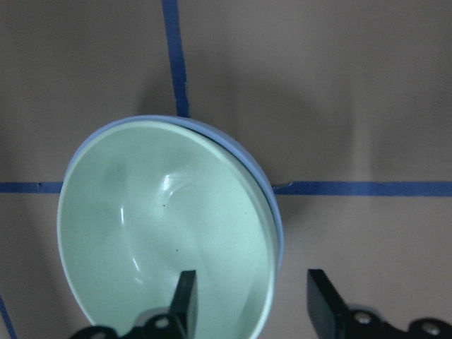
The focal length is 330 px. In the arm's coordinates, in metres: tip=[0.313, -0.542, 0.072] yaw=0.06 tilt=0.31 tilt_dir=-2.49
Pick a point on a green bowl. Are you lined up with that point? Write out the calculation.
Green bowl: at (157, 204)
Spot straight below the gripper: (265, 242)
Error right in the picture ≈ -0.074 m
Error up in the picture ≈ 0.017 m
Picture right, in the arm's axes = (cos(yaw), sin(yaw)) = (cos(0.06), sin(0.06)) = (0.998, 0.060)
Picture up, in the arm's axes = (-sin(yaw), cos(yaw)) = (-0.060, 0.998)
Move = error right × picture right + error up × picture up = -0.074 × (0.998, 0.060) + 0.017 × (-0.060, 0.998) = (-0.075, 0.013) m
Goal = tip + move = (0.313, -0.542) + (-0.075, 0.013) = (0.238, -0.529) m
Distance to move = √((-0.075)² + 0.013²) = 0.076 m
Lined up (within 0.02 m)? 0.076 ≥ 0.02, so no
